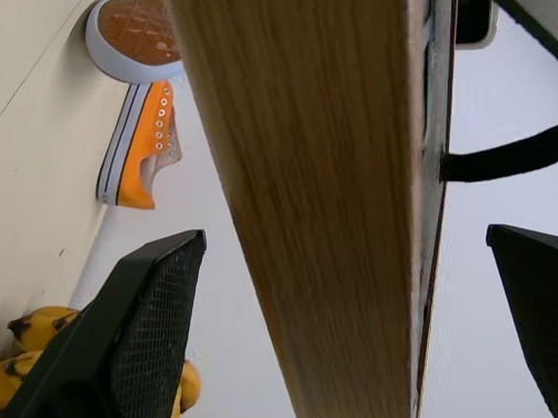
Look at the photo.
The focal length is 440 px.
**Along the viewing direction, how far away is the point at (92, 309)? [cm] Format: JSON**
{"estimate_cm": 6.8}

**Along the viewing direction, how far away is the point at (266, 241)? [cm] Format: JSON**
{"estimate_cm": 8.0}

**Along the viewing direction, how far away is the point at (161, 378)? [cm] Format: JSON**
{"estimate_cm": 7.8}

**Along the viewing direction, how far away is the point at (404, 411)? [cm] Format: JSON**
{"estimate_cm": 10.3}

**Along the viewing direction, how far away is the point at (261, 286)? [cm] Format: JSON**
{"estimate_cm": 8.8}

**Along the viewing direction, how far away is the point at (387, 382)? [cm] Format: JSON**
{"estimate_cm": 9.6}

